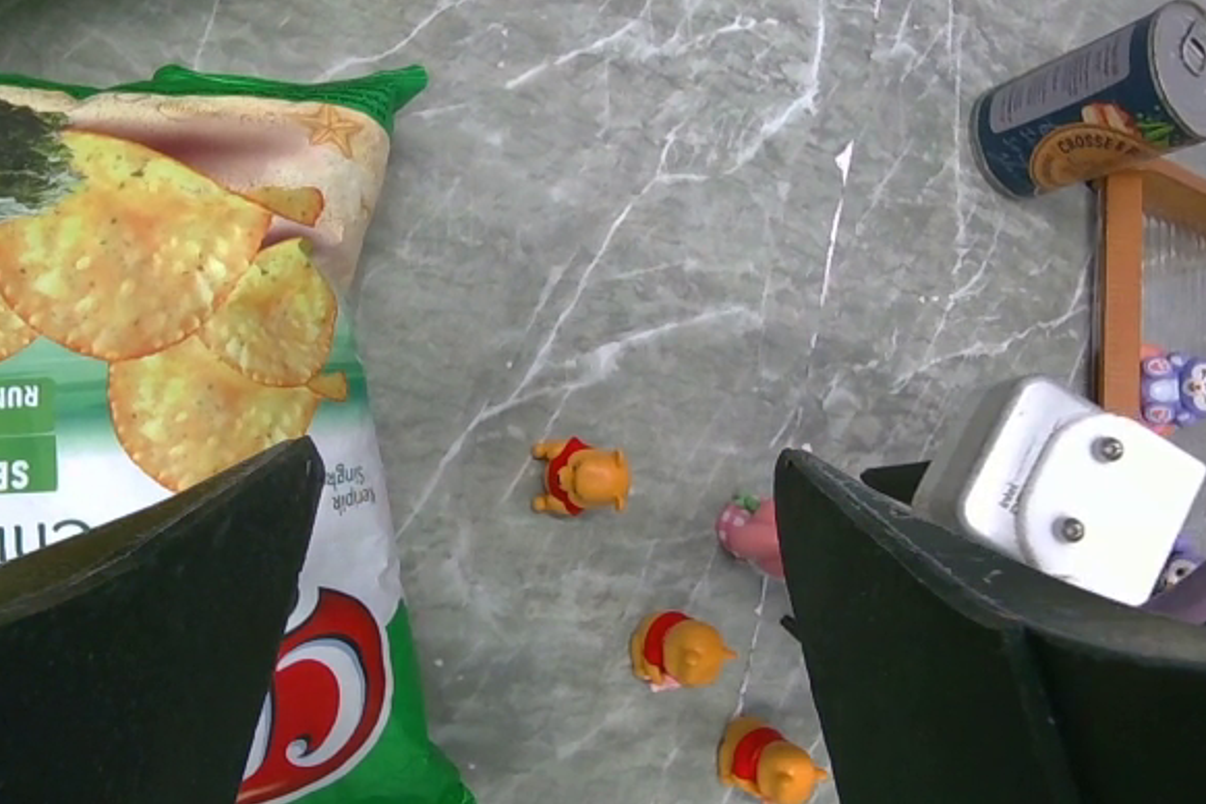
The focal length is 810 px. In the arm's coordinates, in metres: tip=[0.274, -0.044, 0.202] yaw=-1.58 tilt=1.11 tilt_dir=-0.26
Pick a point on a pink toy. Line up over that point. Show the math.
Pink toy: at (747, 525)
Spot straight below the gripper: (386, 478)
Error right in the image: about 0.167 m
Error up in the image: about -0.016 m
Image right, in the arm's axes = (cos(yaw), sin(yaw)) = (cos(-1.58), sin(-1.58)) = (-0.009, -1.000)
Image up, in the arm's axes = (-sin(yaw), cos(yaw)) = (1.000, -0.009)
Move = error right * image right + error up * image up = 0.167 * (-0.009, -1.000) + (-0.016) * (1.000, -0.009) = (-0.018, -0.167) m
Target = tip + move = (0.274, -0.044) + (-0.018, -0.167) = (0.256, -0.211) m
Distance to move = sqrt((-0.018)^2 + (-0.167)^2) = 0.168 m
Already lined up (within 0.02 m)? 0.168 >= 0.02, so no
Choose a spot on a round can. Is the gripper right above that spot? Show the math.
Round can: at (1142, 92)
Spot straight below the gripper: (386, 478)
Error right in the image: about 0.355 m
Error up in the image: about 0.197 m
Image right, in the arm's axes = (cos(yaw), sin(yaw)) = (cos(-1.58), sin(-1.58)) = (-0.009, -1.000)
Image up, in the arm's axes = (-sin(yaw), cos(yaw)) = (1.000, -0.009)
Move = error right * image right + error up * image up = 0.355 * (-0.009, -1.000) + 0.197 * (1.000, -0.009) = (0.194, -0.357) m
Target = tip + move = (0.274, -0.044) + (0.194, -0.357) = (0.468, -0.401) m
Distance to move = sqrt(0.194^2 + (-0.357)^2) = 0.406 m
Lined up (within 0.02 m)? 0.406 >= 0.02, so no
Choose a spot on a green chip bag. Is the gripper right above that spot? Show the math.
Green chip bag: at (137, 251)
Spot straight below the gripper: (386, 478)
Error right in the image: about -0.077 m
Error up in the image: about 0.058 m
Image right, in the arm's axes = (cos(yaw), sin(yaw)) = (cos(-1.58), sin(-1.58)) = (-0.009, -1.000)
Image up, in the arm's axes = (-sin(yaw), cos(yaw)) = (1.000, -0.009)
Move = error right * image right + error up * image up = -0.077 * (-0.009, -1.000) + 0.058 * (1.000, -0.009) = (0.059, 0.076) m
Target = tip + move = (0.274, -0.044) + (0.059, 0.076) = (0.333, 0.032) m
Distance to move = sqrt(0.059^2 + 0.076^2) = 0.096 m
Lined up (within 0.02 m)? 0.096 >= 0.02, so no
